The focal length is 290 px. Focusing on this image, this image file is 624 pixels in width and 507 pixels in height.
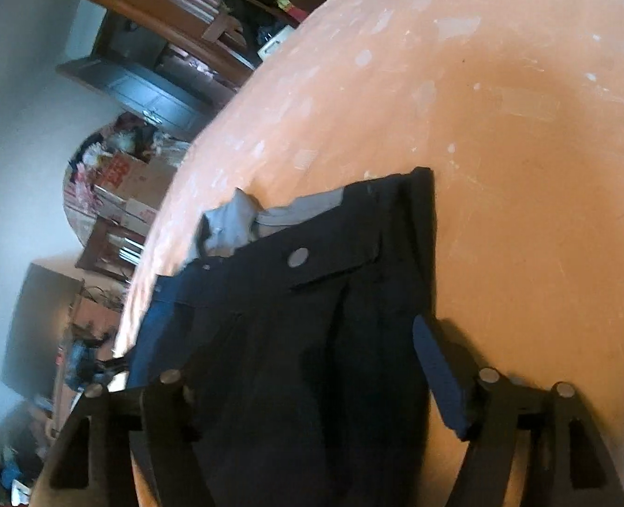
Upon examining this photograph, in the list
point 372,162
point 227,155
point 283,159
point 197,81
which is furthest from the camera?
point 197,81

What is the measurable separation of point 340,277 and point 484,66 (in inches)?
5.64

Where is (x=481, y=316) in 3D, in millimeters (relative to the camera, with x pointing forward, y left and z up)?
(82, -57, -22)

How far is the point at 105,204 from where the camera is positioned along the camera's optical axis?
59.71 inches

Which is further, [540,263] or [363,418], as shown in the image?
[363,418]

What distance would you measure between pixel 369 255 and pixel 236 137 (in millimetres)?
466

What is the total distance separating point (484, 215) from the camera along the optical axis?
0.094m

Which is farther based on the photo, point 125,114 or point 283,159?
point 125,114

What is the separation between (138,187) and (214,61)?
3.272ft

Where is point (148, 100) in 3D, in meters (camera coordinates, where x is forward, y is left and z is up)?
(1.927, 1.443, 1.313)

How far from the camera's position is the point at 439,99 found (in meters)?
0.132

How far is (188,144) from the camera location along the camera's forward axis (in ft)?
6.554

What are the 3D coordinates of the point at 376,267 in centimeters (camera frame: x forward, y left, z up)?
(12.7, -2.9, -0.7)

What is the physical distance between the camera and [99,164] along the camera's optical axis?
1502mm

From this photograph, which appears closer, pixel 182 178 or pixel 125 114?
pixel 182 178

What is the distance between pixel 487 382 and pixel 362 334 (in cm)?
6.4

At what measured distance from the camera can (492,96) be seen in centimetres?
10.3

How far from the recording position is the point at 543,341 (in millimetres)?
61

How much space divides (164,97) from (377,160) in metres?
2.795

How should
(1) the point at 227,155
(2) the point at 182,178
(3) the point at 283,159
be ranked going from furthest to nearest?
(2) the point at 182,178, (1) the point at 227,155, (3) the point at 283,159

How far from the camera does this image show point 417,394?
9.0cm

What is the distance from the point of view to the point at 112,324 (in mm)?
1238

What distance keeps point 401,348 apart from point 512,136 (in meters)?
0.101
